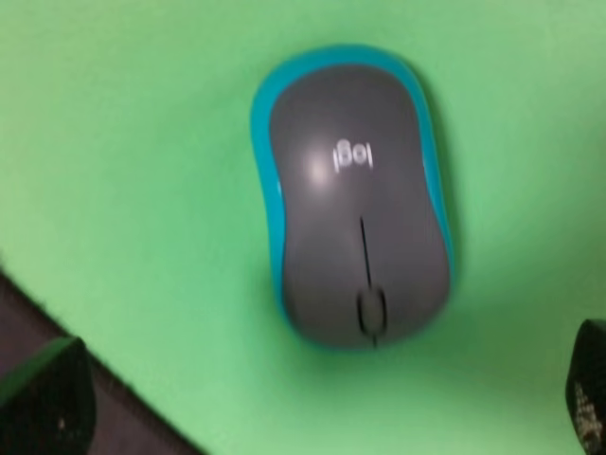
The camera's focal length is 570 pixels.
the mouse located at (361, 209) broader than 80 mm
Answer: no
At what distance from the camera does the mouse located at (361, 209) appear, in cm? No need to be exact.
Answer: 16 cm
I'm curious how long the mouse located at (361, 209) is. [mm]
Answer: 95 mm
